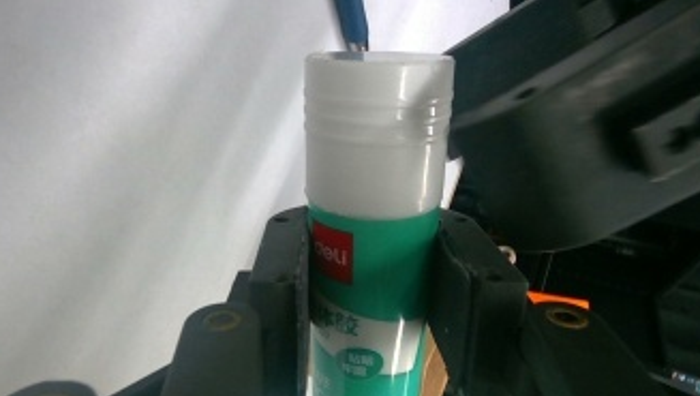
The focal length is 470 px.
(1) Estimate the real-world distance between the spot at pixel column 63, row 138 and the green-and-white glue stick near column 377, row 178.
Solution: Roughly 3.3 in.
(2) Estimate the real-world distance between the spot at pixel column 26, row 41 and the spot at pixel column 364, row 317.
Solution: Roughly 3.7 in.
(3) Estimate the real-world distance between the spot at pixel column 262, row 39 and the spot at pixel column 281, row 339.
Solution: Roughly 5.0 in.
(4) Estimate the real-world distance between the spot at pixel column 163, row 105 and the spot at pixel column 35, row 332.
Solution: Roughly 2.8 in.
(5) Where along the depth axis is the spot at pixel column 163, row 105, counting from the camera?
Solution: Roughly 5.3 in.
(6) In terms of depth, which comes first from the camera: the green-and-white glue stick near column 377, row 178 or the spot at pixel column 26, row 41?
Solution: The green-and-white glue stick near column 377, row 178.
